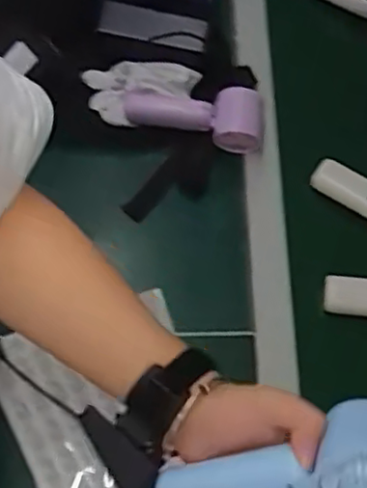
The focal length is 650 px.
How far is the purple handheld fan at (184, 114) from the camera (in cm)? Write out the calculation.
Opposite edges: (127, 119), (263, 119)
Physical size ≈ 15.6 cm
Size in pixels = 263 − 127 = 136 px
Distance = focal length × physical size ÷ size in pixels = 650 × 15.6 ÷ 136 = 74.6 cm
